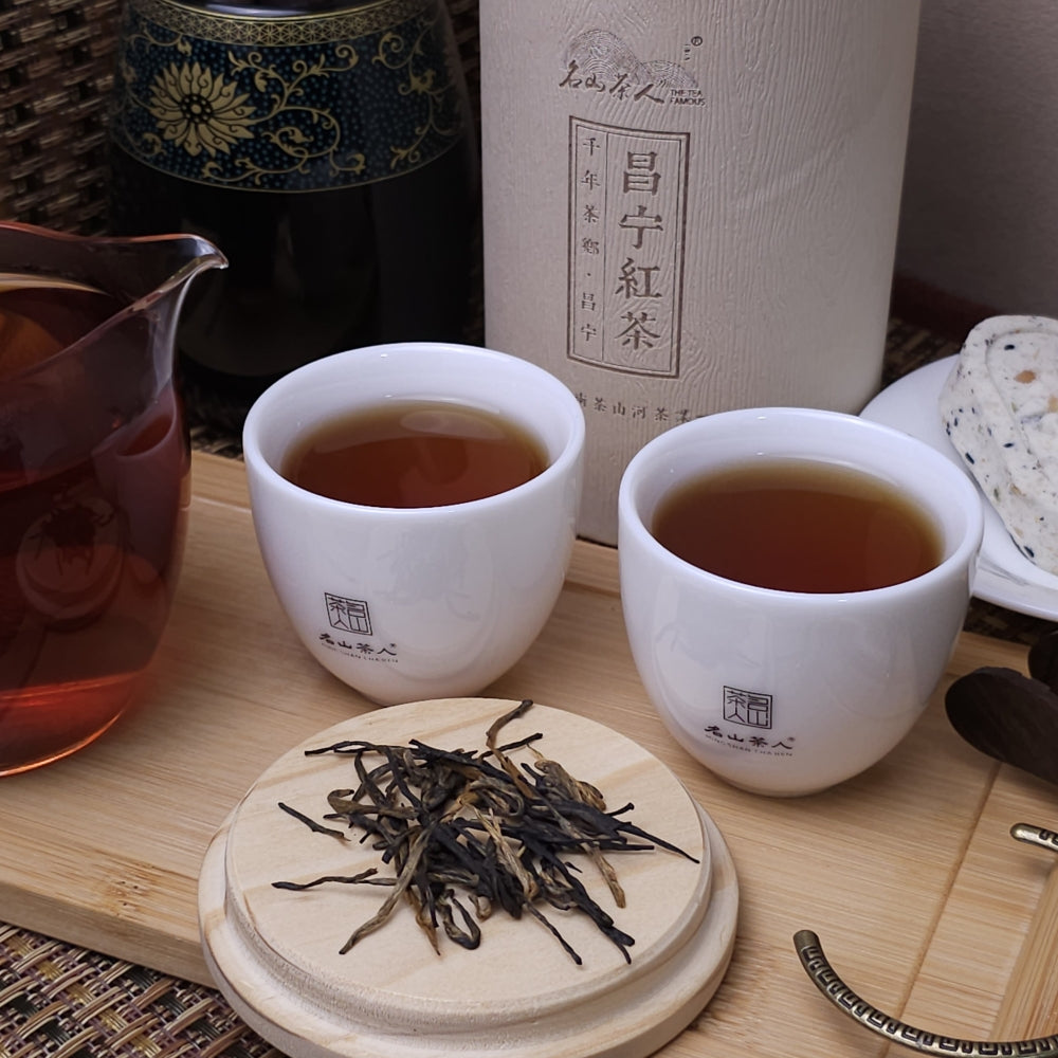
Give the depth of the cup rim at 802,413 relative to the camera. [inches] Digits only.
17.9
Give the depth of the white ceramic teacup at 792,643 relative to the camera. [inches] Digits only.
16.0
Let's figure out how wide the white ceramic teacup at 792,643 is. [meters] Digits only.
0.067
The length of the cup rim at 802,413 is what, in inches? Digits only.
2.6
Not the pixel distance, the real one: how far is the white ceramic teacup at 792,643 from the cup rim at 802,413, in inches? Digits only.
2.5
